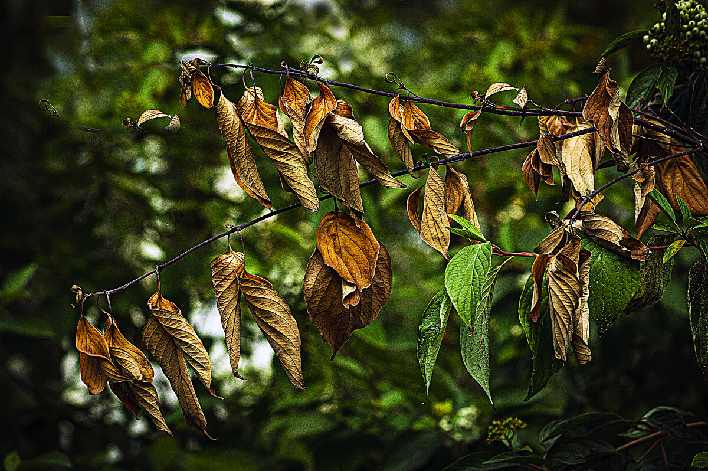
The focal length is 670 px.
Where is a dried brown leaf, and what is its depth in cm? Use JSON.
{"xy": [275, 326], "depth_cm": 41.9}
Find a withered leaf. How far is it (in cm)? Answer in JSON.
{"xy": [230, 301], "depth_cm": 41.9}
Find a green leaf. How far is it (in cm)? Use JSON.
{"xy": [479, 336], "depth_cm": 42.8}
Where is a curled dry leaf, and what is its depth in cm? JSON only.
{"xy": [177, 355], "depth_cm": 42.4}
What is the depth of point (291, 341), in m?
0.419
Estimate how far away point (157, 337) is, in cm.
42.0
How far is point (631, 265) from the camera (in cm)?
42.4
